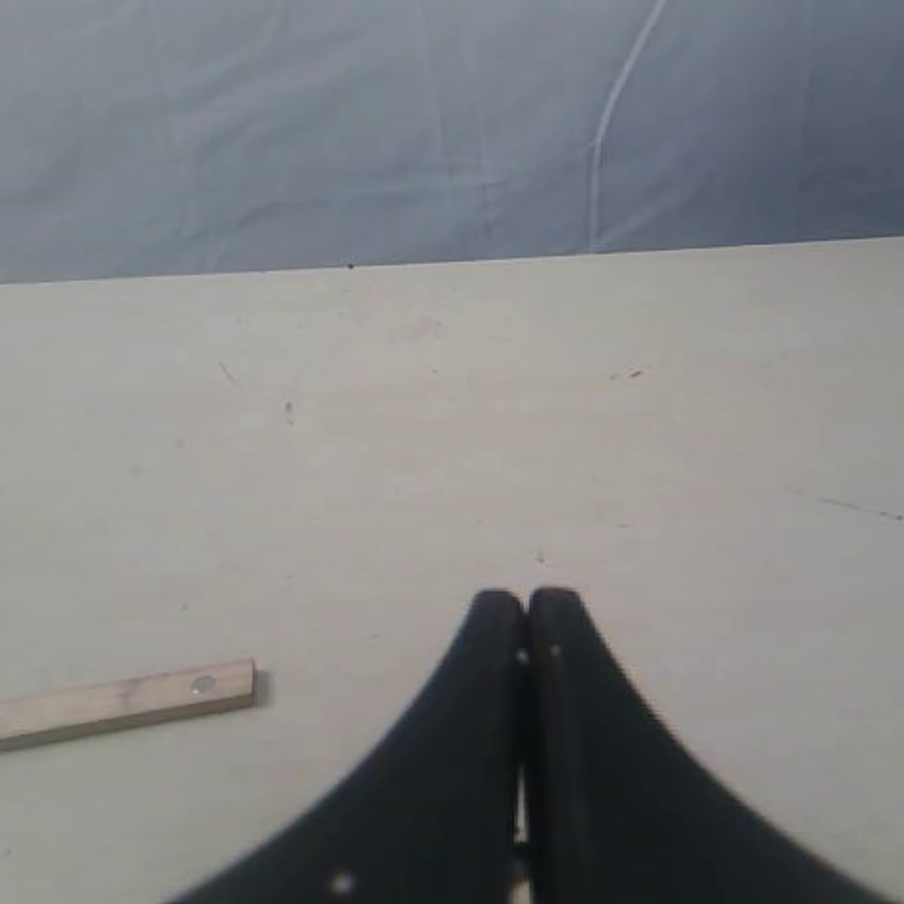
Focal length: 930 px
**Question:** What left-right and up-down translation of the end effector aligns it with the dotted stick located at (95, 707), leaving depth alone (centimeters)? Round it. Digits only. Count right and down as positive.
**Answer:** -16, 14

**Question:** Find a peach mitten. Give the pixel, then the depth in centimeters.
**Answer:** Peach mitten not found

